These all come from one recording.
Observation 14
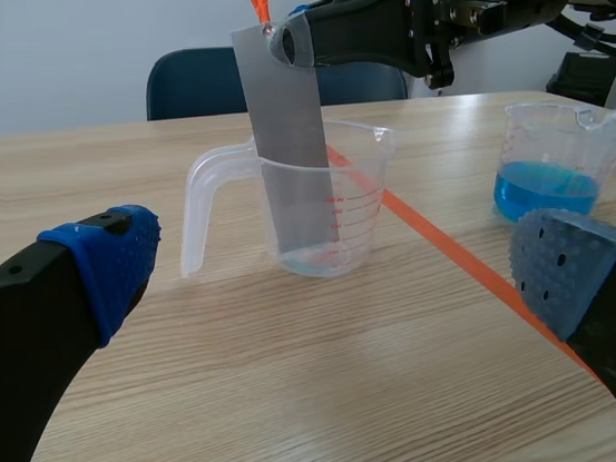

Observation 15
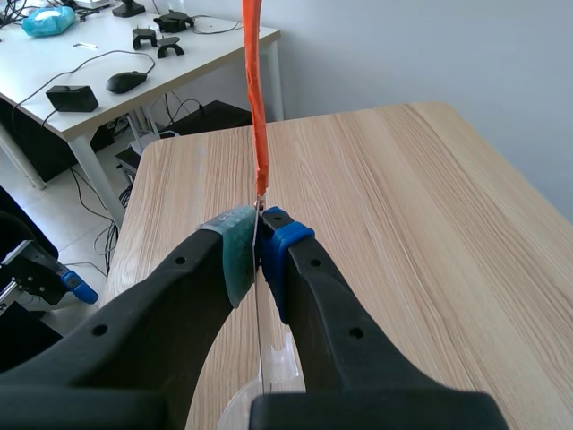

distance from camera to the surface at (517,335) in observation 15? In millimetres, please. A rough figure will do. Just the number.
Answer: 356
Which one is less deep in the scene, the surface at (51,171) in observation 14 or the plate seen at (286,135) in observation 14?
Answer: plate seen at (286,135) in observation 14
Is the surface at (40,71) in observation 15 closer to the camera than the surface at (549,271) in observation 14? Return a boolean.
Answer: false
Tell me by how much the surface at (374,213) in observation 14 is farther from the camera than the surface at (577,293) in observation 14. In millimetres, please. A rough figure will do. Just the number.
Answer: 203
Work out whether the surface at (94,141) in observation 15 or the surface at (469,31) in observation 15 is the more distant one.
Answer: surface at (94,141) in observation 15
